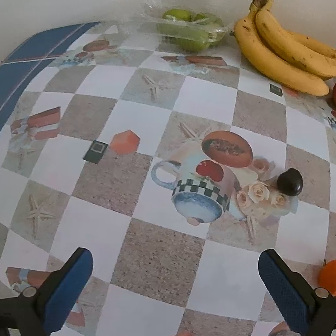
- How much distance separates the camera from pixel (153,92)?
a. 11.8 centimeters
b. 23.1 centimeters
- b.
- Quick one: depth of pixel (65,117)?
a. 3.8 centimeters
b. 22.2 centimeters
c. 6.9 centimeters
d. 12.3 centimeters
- b.
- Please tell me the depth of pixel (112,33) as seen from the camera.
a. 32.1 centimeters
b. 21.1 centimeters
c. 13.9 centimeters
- a.
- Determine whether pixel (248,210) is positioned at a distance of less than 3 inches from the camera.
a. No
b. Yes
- a.
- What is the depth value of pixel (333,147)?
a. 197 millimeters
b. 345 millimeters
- a.
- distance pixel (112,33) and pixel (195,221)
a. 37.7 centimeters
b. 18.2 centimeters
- a.
